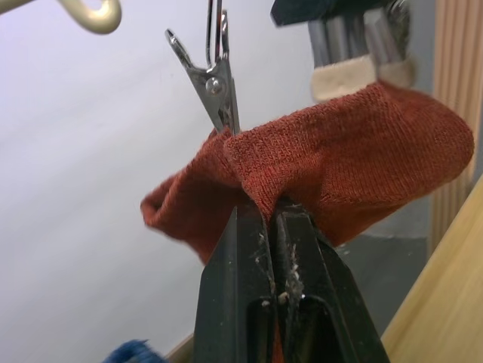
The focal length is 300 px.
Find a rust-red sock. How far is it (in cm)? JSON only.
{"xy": [355, 162], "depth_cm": 9.3}
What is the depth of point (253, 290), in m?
0.059
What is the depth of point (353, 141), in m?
0.091
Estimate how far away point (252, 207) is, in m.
0.078
